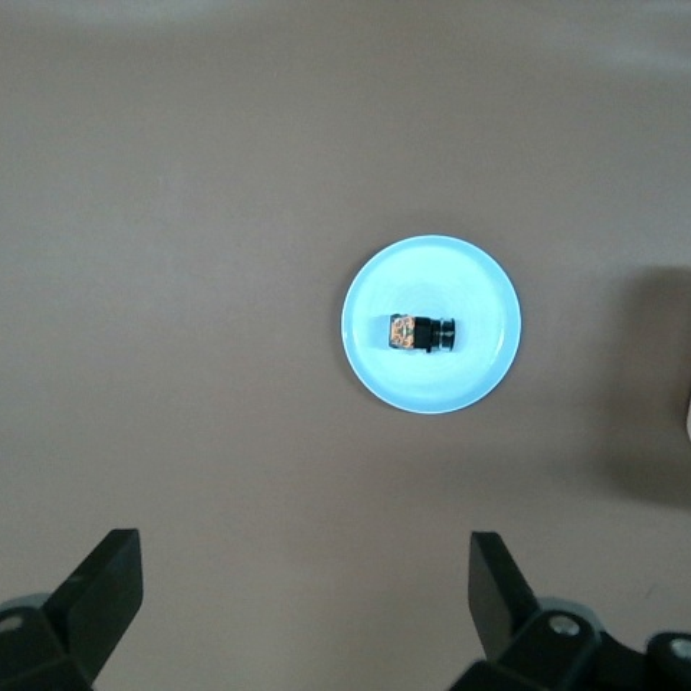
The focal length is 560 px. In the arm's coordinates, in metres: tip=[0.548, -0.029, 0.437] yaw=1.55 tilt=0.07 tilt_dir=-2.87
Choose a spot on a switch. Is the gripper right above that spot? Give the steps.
Switch: at (419, 333)
Where the gripper would land: (339, 399)
Gap right in the image ~ 0.084 m
Gap up in the image ~ 0.070 m
Image right, in the arm's axes = (cos(yaw), sin(yaw)) = (cos(1.55), sin(1.55)) = (0.021, 1.000)
Image up, in the arm's axes = (-sin(yaw), cos(yaw)) = (-1.000, 0.021)
Move = gap right * image right + gap up * image up = 0.084 * (0.021, 1.000) + 0.070 * (-1.000, 0.021) = (-0.068, 0.085) m
New position = tip + move = (0.548, -0.029) + (-0.068, 0.085) = (0.480, 0.056) m
Distance to move = sqrt((-0.068)**2 + 0.085**2) = 0.109 m
Lined up (within 0.02 m)? 0.109 >= 0.02, so no
